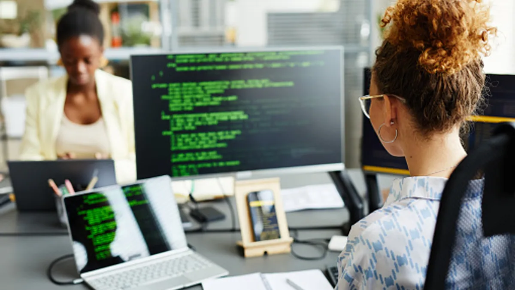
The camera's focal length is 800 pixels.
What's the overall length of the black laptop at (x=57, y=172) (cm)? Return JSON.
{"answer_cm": 30}
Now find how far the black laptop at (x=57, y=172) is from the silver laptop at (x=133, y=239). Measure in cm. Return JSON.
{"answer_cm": 41}
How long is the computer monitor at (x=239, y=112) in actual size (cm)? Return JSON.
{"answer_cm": 57}
